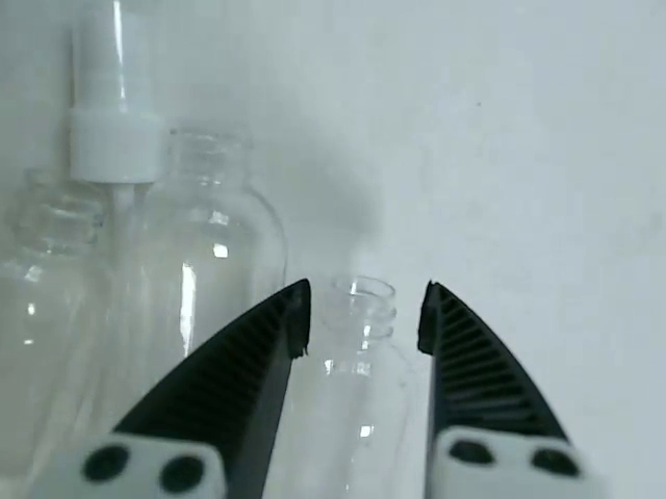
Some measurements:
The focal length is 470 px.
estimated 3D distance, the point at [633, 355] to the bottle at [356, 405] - 4 inches.
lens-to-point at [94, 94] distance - 5 inches.
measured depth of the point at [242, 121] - 6 inches.
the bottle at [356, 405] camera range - 7 inches.
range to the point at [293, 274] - 6 inches.
